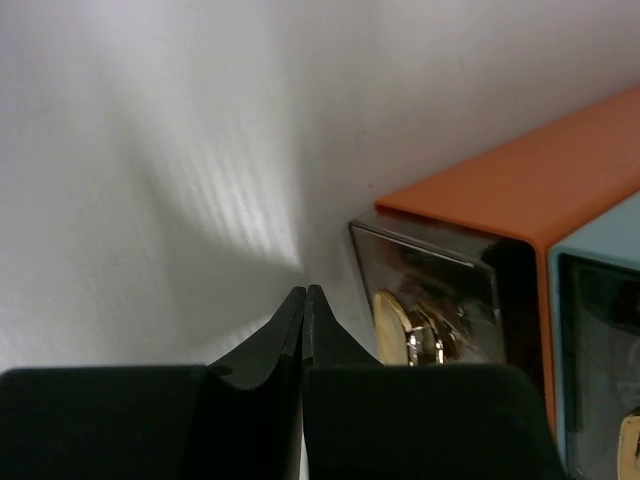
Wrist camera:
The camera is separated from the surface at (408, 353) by 13 cm.
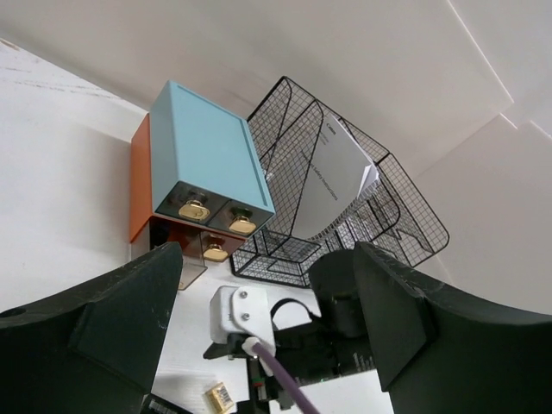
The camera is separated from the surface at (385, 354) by 11 cm.
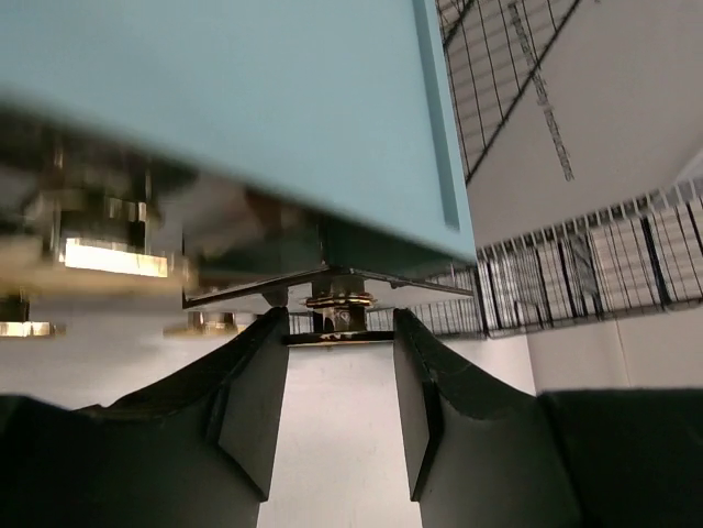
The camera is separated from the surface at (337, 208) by 10 cm.
